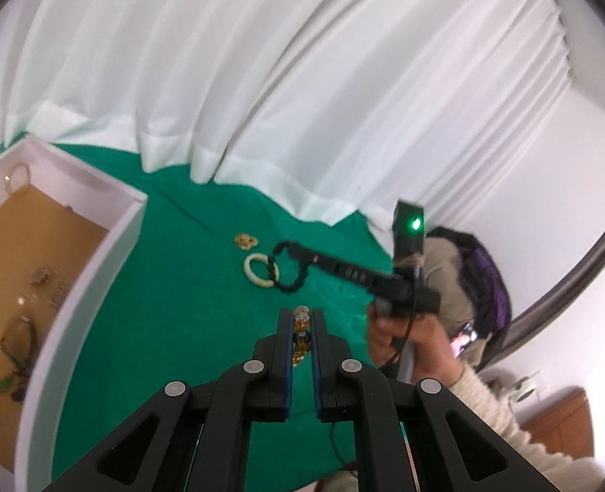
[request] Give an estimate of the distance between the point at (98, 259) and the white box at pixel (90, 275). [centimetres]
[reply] 2.4 cm
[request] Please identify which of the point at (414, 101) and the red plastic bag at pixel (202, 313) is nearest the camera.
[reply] not visible
